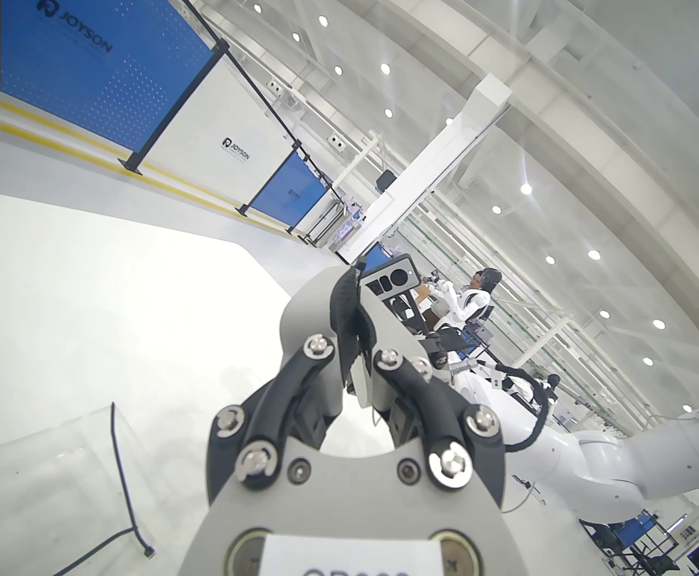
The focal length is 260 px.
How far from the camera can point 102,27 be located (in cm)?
119.7

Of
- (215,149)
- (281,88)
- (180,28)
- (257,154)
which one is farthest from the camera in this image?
(281,88)

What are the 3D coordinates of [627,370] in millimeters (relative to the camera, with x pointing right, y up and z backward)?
(5350, -1629, -4753)

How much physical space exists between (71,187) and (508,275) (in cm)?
652.2

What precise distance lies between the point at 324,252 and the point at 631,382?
6.598 meters

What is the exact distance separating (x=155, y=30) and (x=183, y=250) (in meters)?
1.948

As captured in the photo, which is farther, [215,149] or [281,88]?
[281,88]

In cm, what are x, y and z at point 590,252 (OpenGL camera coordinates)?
(431.1, 64.9, -460.7)

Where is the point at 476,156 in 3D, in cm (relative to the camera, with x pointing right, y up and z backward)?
(226.9, 250.3, -486.4)

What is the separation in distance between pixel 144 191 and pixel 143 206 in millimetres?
243

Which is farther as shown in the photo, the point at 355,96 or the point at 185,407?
the point at 355,96

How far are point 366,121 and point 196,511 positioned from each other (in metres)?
6.404

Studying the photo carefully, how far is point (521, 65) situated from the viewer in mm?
3611

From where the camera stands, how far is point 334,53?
4.762 meters

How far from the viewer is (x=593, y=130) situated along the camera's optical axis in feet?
11.576

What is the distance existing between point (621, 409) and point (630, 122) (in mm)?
5196

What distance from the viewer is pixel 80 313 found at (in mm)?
228

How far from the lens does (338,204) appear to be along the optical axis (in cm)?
504.5

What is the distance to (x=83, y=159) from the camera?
1.494 meters

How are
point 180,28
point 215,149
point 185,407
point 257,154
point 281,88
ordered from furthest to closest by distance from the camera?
point 281,88
point 257,154
point 215,149
point 180,28
point 185,407

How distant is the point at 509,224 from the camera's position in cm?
538.5

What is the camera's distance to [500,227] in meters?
5.537

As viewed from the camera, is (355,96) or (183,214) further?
(355,96)
